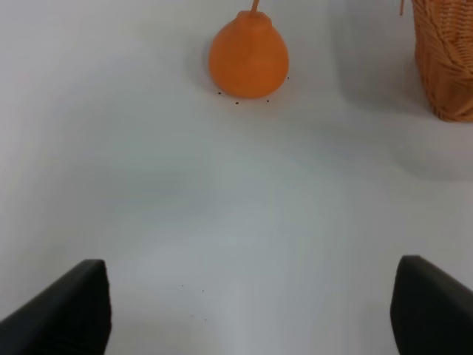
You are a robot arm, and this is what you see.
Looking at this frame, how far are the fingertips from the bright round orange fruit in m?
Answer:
0.345
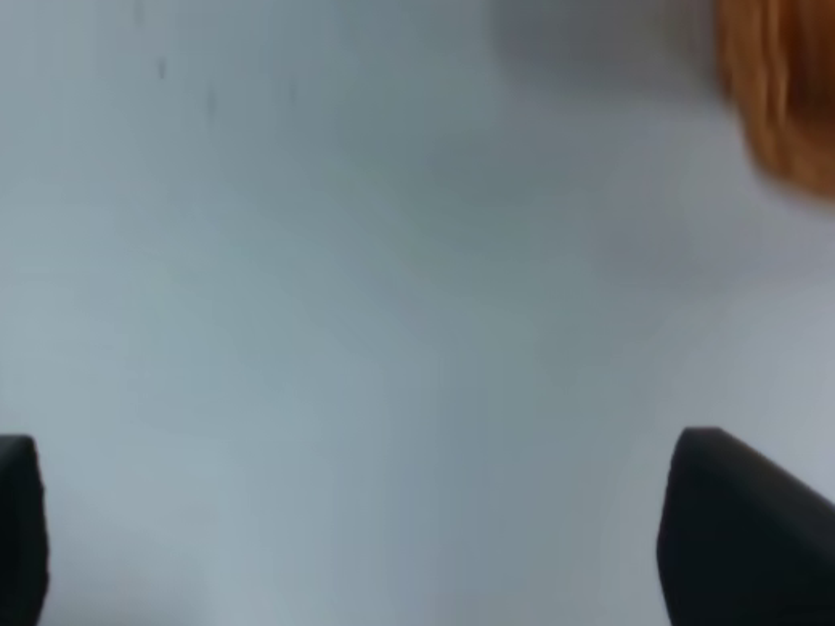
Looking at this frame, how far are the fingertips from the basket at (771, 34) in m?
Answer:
0.328
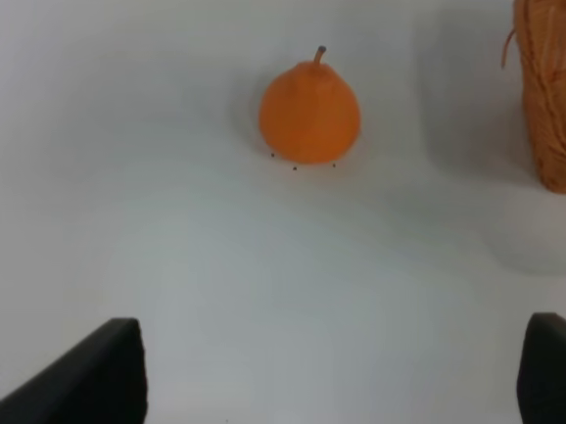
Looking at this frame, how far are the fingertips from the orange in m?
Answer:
0.343
